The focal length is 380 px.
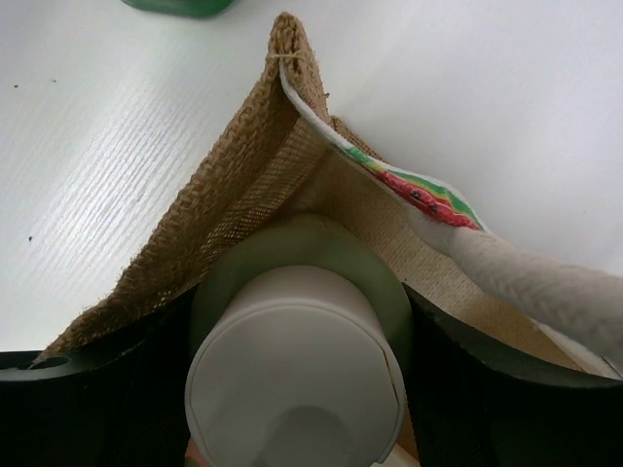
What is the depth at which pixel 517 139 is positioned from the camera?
22.5 cm

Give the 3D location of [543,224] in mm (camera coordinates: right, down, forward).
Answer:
(141, -8, 230)

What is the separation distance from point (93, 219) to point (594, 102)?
12.17 inches

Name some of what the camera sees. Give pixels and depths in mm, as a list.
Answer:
- pale grey-green cylinder [289,341]: 79 mm

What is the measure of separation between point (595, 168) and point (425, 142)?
103 mm

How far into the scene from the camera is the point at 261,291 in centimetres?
8.7

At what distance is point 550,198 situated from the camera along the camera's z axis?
0.228m

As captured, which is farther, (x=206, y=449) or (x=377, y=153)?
(x=377, y=153)

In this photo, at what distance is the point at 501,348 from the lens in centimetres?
8.6

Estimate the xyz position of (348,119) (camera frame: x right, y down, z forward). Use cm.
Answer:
(2.2, -7.0, 22.5)

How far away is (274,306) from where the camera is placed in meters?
0.079

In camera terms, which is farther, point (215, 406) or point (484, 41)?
point (484, 41)

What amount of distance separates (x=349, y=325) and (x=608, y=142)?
0.768ft

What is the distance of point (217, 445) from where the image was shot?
0.082m

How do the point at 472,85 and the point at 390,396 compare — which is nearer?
the point at 390,396

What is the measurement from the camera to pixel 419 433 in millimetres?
110

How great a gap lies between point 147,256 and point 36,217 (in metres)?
0.202

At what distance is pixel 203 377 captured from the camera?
3.14 inches
